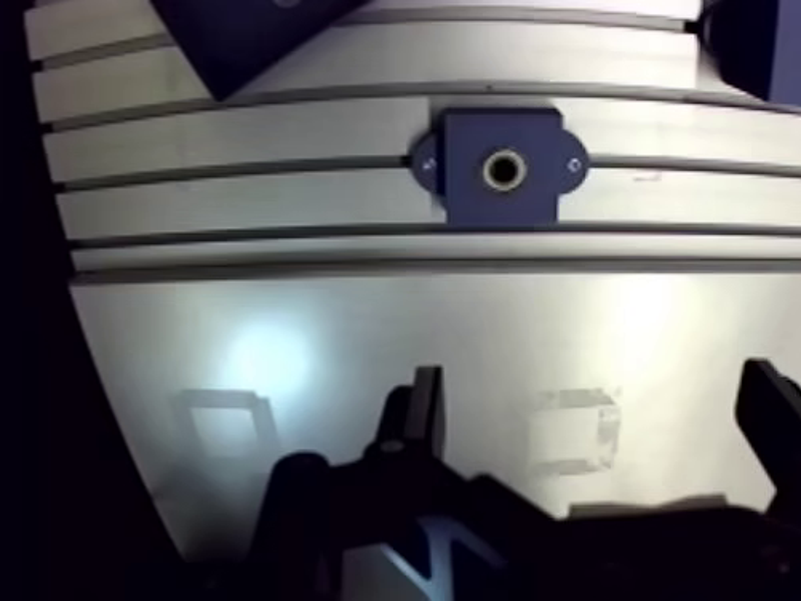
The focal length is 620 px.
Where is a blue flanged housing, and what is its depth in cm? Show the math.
Location: (499, 159)
Endpoints: (411, 167), (589, 167)
Span in pixels = 589 - 411 = 178 px
Real span ≈ 11.9 cm
Distance from the camera = focal length · real span / span in pixels = 620 · 11.9 / 178 = 41.4 cm
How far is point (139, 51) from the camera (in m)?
0.35
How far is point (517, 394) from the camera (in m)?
0.50
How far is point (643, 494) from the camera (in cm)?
56.6
